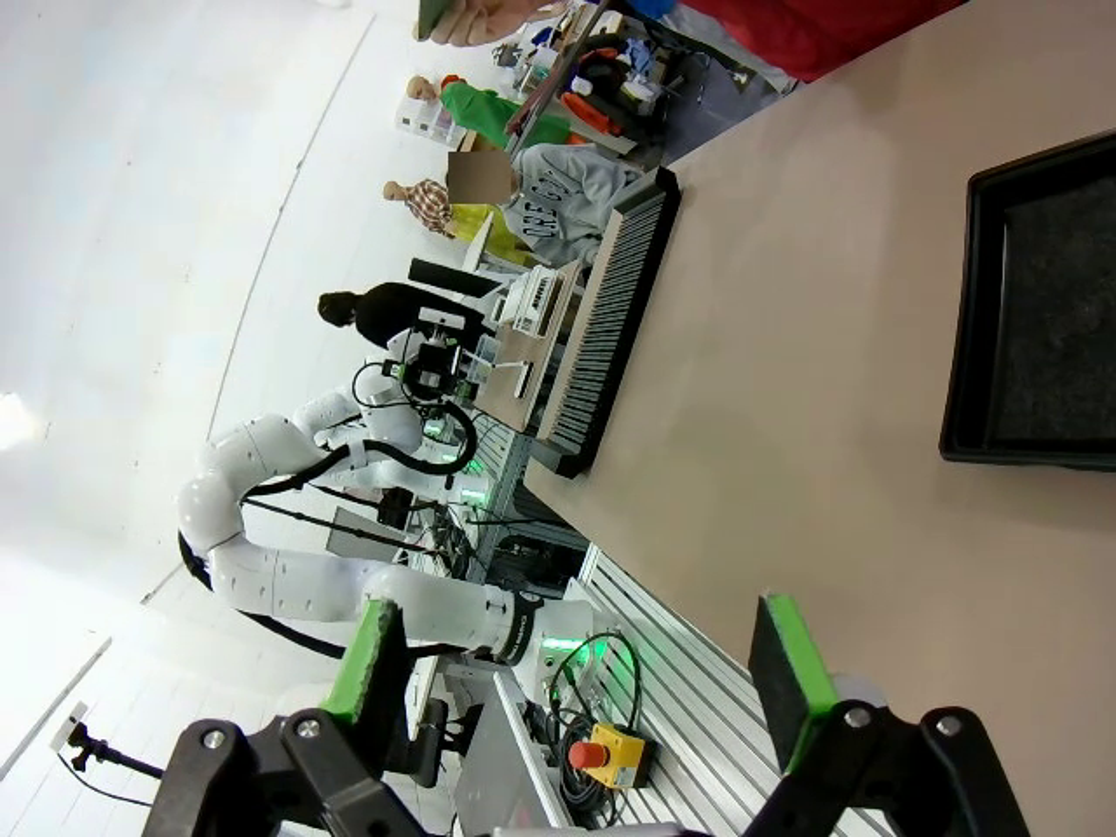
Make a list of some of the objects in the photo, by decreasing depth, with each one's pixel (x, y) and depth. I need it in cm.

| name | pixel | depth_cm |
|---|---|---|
| red emergency stop button | [586, 754] | 74.6 |
| black plastic tray | [1033, 381] | 27.3 |

